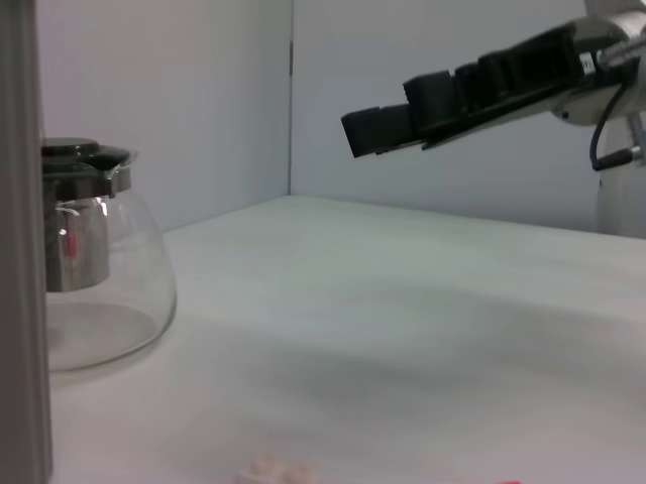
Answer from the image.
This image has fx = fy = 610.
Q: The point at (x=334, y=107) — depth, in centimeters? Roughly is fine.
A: 81 cm.
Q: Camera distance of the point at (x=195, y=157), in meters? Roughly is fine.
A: 0.68 m.
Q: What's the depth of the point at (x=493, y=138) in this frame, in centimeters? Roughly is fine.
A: 74 cm.
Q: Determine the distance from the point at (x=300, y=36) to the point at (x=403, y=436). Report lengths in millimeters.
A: 632 mm.
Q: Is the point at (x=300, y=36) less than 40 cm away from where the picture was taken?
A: No.
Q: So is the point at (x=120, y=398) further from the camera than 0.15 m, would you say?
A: Yes.
